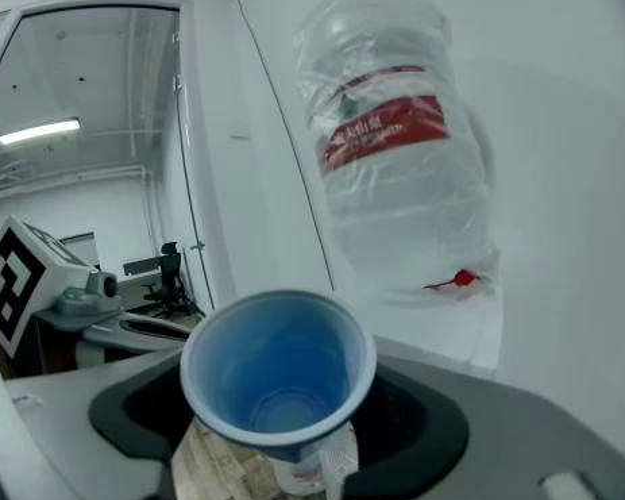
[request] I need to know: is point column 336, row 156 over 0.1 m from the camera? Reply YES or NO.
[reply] YES
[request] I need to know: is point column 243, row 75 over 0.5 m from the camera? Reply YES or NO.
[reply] YES
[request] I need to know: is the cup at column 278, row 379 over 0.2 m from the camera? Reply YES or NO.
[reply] NO
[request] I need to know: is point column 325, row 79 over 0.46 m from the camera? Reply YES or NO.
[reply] NO
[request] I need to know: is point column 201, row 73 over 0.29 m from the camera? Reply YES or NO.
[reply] YES
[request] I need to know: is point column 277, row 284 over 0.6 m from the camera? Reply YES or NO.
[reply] YES
